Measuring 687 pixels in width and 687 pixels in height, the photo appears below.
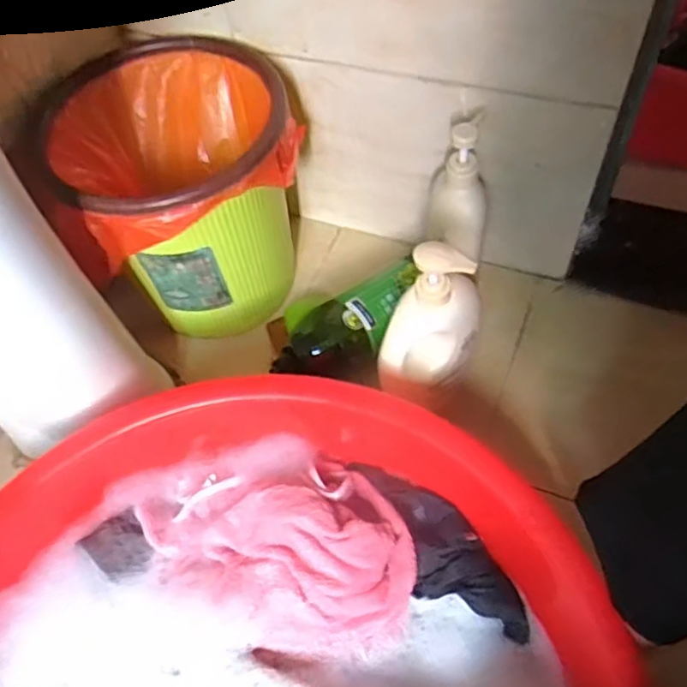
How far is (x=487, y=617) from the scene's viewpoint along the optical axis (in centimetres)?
54.6

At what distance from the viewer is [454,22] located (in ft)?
2.057

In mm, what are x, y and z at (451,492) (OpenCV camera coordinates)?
(98, 136, 569)

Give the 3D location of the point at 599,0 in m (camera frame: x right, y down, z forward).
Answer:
(0.227, -0.304, 0.554)

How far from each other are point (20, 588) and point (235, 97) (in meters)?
0.569

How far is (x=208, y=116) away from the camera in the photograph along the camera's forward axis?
0.759 meters

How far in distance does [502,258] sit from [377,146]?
0.233 m

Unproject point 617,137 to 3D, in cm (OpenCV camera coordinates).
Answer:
(35.6, -26.8, 81.1)

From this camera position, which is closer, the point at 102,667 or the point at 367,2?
the point at 102,667

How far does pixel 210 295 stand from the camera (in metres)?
0.757

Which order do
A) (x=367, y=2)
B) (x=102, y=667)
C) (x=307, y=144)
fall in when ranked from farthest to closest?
1. (x=307, y=144)
2. (x=367, y=2)
3. (x=102, y=667)

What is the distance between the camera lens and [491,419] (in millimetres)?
744

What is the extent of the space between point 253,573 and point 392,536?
0.129 m

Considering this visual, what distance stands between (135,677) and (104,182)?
494 mm

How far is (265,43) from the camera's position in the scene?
2.398ft

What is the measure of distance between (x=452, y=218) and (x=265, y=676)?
1.631ft

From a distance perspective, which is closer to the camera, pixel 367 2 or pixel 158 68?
pixel 367 2

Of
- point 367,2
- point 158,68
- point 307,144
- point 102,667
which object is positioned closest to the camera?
point 102,667

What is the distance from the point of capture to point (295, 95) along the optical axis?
0.766m

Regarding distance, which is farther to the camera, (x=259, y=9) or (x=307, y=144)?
(x=307, y=144)

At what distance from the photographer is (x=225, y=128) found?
76.4cm

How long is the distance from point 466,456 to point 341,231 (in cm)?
48.2

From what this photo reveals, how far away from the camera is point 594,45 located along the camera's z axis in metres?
0.582
